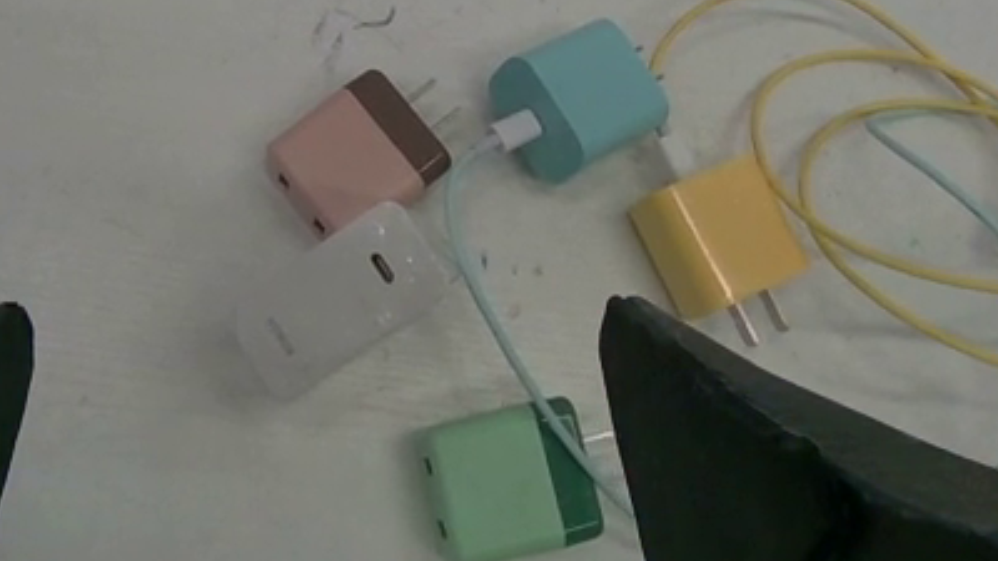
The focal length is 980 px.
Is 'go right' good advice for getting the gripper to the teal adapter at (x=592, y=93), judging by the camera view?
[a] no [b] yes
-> b
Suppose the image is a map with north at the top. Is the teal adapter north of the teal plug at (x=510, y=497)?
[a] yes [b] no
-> a
